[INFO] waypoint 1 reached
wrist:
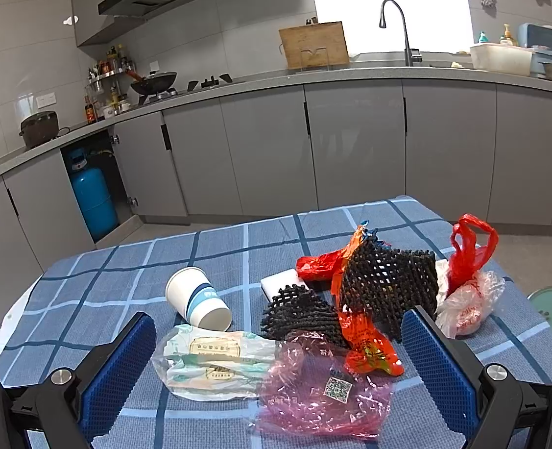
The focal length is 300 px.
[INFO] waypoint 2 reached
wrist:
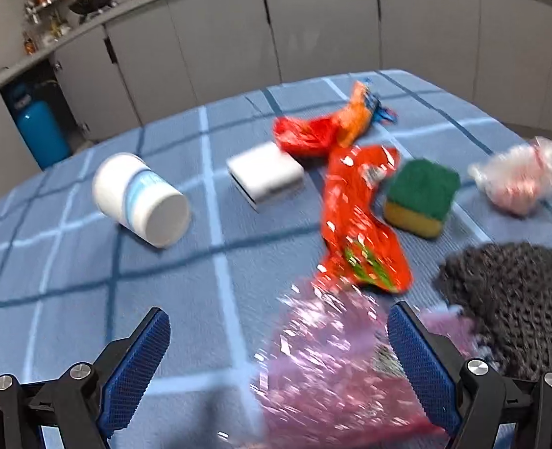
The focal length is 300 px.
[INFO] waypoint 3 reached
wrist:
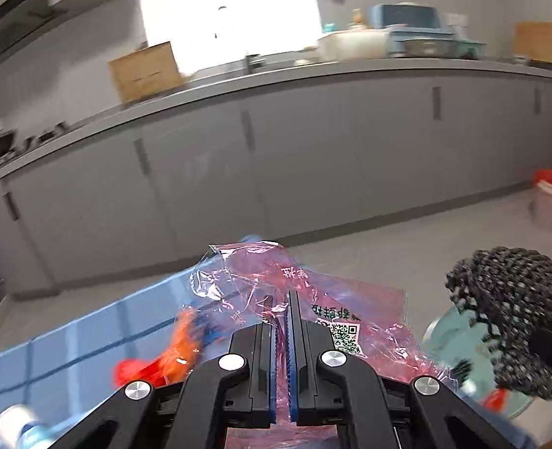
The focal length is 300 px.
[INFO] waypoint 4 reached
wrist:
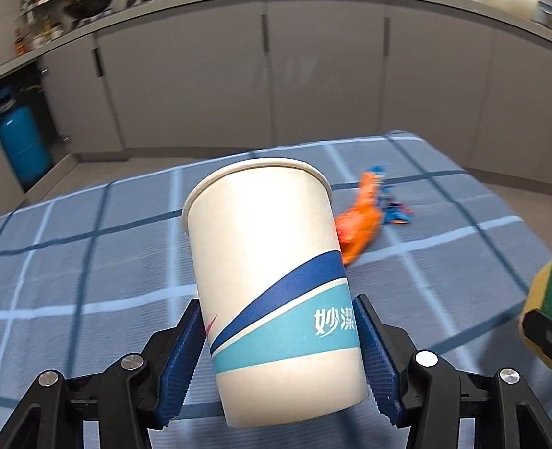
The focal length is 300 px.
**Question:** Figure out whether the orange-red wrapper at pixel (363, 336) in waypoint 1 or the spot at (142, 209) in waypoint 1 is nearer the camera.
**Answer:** The orange-red wrapper at pixel (363, 336) in waypoint 1.

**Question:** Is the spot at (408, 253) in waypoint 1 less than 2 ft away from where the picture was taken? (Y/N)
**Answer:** Y.

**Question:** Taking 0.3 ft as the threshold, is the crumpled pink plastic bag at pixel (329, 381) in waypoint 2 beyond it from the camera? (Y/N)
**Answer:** Y.

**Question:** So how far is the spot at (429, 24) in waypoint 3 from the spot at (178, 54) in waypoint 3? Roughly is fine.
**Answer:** 4 ft.

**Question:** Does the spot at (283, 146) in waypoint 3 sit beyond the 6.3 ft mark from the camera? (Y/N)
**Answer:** N.

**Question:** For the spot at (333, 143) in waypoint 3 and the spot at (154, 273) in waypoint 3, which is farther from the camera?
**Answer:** The spot at (154, 273) in waypoint 3.

